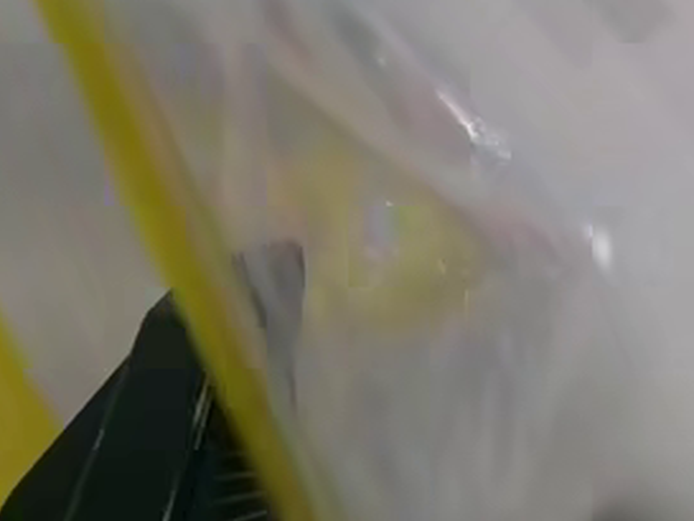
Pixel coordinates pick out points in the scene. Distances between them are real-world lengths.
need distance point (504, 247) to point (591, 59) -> 0.075 m
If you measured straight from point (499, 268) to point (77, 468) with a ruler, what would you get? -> 0.139 m
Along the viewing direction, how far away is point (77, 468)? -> 0.071 m
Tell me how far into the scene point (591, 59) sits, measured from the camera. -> 0.252 m
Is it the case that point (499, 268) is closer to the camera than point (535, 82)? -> yes
